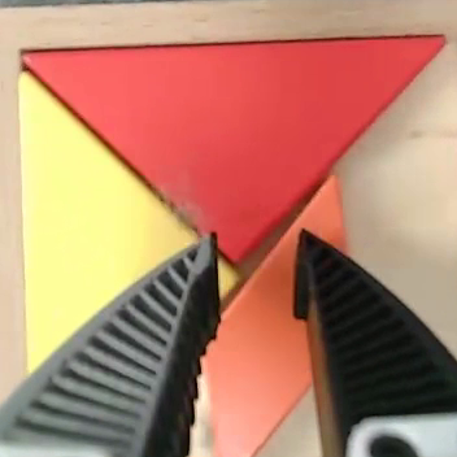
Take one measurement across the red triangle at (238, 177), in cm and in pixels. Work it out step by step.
Actual span ≈ 4.8 cm
Edges: (233, 44), (241, 257)
Span in pixels = √((241 − 233)² + (257 − 44)²) = 213 px
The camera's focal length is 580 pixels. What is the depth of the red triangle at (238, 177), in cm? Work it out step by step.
Distance = focal length × actual span / span in pixels = 580 × 4.8 / 213 = 13.1 cm
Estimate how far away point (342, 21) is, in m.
0.14
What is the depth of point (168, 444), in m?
0.09
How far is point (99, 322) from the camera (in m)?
0.10
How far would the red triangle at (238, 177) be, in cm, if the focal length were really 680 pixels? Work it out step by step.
Distance = focal length × actual span / span in pixels = 680 × 4.8 / 213 = 15.3 cm
